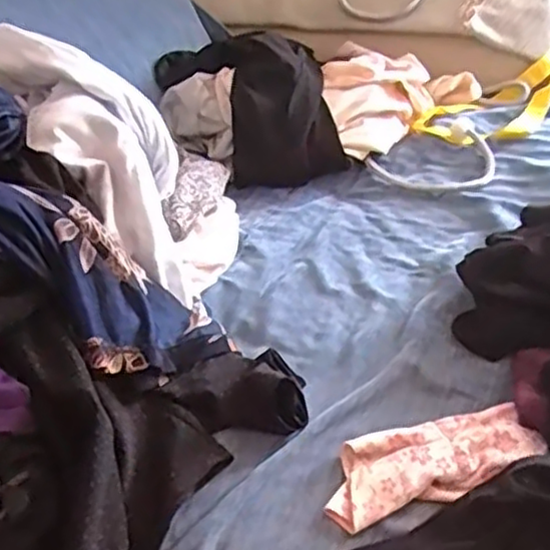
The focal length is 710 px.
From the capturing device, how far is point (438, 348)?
0.572 metres

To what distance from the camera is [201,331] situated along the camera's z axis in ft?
1.847

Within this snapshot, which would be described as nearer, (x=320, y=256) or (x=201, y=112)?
(x=320, y=256)

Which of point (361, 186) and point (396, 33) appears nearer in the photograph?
point (361, 186)

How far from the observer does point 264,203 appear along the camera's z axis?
0.788 metres

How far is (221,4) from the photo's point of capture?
41.81 inches

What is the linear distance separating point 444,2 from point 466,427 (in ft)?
2.212

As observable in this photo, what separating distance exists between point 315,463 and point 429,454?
7.9 cm

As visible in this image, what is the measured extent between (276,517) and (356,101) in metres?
0.514

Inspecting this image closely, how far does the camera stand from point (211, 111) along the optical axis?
2.752ft

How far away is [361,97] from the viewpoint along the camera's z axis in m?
0.822

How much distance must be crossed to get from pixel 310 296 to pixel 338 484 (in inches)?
8.42

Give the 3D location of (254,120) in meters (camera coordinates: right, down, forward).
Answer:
(-0.023, -0.178, 0.817)

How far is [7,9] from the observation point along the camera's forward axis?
811 millimetres

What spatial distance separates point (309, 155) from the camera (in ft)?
2.608

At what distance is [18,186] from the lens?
20.40 inches

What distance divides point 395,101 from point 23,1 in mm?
449

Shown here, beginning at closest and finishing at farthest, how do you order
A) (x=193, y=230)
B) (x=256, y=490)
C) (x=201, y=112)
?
(x=256, y=490), (x=193, y=230), (x=201, y=112)

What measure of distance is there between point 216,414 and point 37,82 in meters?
0.321

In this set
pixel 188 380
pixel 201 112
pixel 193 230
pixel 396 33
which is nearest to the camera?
pixel 188 380

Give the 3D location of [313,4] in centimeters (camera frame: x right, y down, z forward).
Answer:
(5.7, -40.4, 106.0)

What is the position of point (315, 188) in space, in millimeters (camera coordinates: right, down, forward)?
(45, -98, 804)

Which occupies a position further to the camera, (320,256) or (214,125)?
(214,125)
